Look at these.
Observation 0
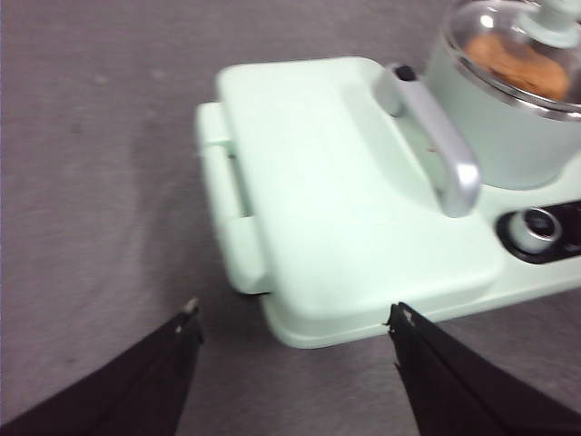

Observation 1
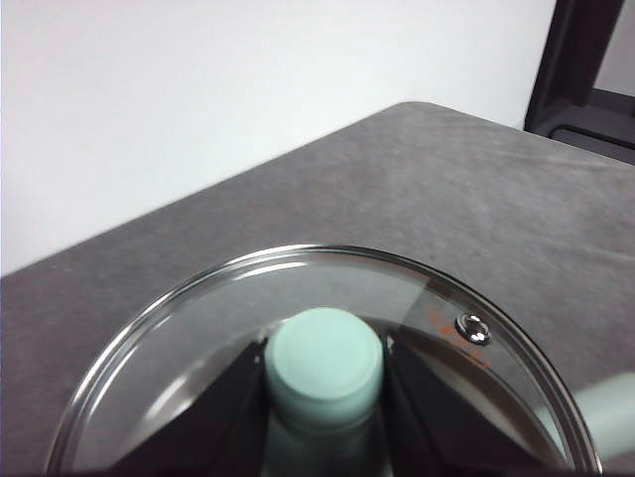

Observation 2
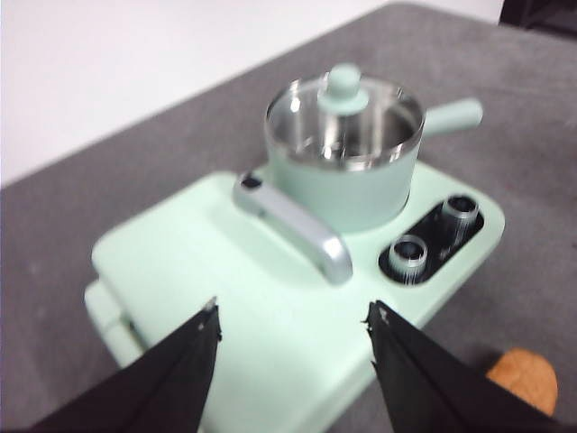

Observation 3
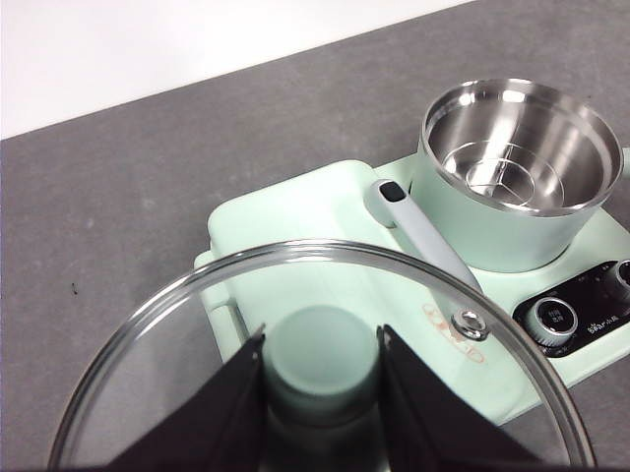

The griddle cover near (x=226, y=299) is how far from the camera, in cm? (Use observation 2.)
33.2 centimeters
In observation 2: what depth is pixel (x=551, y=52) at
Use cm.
78.3 centimeters
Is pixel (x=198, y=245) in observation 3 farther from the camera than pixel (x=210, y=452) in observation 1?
yes
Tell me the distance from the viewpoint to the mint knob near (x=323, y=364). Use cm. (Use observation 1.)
9.9 centimeters
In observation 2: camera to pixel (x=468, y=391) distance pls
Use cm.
7.5 centimeters
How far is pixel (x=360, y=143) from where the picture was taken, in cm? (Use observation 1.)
70.0 centimeters
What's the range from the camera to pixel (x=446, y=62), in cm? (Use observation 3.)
67.5 centimeters
